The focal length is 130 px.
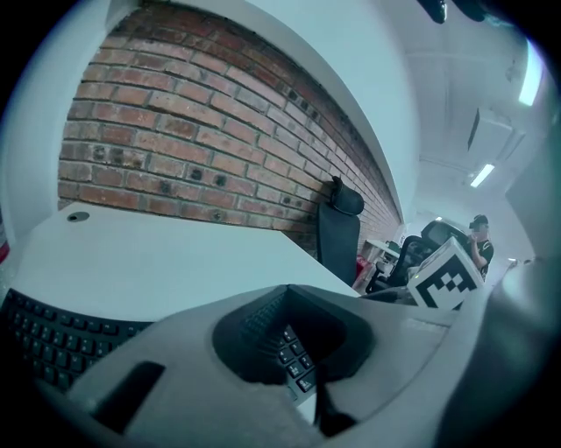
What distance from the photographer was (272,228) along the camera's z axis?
1.949 feet

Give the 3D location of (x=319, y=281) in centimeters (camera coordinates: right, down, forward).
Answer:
(9.7, 15.7, 32.9)

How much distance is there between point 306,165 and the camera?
0.57 metres

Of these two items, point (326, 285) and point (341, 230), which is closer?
point (326, 285)

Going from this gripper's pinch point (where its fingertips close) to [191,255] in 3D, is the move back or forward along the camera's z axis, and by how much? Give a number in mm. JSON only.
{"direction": "forward", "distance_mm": 134}

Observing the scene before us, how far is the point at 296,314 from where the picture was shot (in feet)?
0.30

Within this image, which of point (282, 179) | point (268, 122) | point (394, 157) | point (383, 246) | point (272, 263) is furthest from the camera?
point (383, 246)

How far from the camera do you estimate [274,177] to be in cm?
50.4

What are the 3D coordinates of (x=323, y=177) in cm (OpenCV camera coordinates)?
(21.4, -24.0, 66.0)

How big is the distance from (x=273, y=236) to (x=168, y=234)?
35.3cm

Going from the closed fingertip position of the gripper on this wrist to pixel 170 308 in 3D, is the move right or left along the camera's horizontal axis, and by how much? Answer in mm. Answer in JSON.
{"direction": "left", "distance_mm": 160}

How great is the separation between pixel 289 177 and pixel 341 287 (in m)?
0.45

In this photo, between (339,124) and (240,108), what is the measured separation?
1.728 feet

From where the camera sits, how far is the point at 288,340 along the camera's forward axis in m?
0.14

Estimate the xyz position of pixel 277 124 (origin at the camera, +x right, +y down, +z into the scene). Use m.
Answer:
(-0.021, -0.362, 0.422)

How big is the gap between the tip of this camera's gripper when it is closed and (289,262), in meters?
0.27

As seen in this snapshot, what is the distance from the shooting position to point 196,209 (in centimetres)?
38.5

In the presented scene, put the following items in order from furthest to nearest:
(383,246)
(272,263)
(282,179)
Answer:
(383,246), (282,179), (272,263)

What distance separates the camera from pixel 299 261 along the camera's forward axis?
0.40 metres

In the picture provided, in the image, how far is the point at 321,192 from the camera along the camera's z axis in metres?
0.69

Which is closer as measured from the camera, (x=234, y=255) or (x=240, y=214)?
(x=234, y=255)

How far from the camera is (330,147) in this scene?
0.61 m

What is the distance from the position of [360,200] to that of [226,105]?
0.81 m

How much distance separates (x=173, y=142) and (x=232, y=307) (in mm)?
443

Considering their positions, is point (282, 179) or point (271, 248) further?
point (282, 179)

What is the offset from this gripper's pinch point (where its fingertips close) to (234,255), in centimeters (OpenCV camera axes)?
(-12.9, 2.8, 20.3)

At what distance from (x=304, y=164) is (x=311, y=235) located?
417mm
